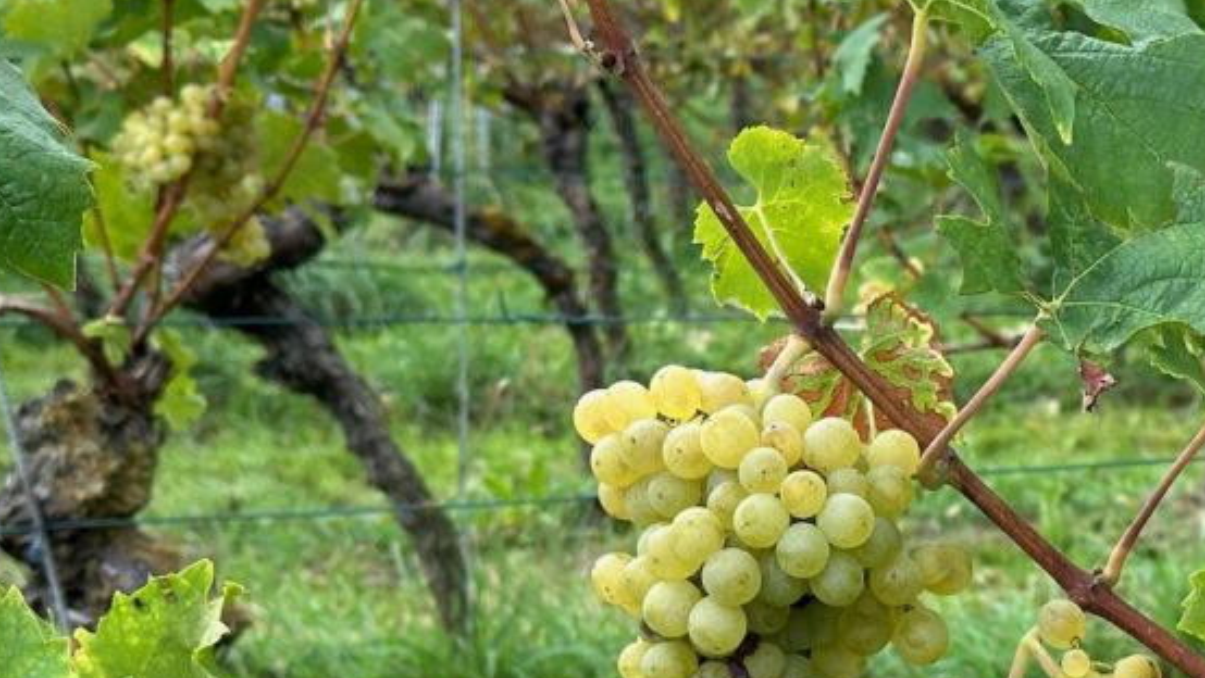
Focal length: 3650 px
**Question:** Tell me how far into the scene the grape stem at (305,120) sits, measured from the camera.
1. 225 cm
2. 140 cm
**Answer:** 1

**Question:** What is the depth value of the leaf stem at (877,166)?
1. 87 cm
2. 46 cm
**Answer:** 1

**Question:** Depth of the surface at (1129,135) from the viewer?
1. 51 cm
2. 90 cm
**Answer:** 2

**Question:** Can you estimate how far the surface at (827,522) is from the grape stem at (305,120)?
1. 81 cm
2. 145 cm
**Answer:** 2

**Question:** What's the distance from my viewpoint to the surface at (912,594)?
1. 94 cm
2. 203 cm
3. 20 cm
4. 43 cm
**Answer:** 1

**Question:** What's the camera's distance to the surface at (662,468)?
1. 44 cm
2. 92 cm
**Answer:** 2

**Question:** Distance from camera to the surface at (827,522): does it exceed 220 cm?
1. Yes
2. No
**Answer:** 2

